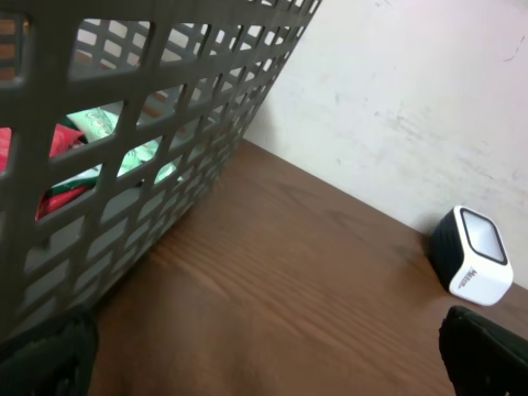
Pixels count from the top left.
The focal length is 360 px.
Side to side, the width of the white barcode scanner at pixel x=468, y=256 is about 10 cm.
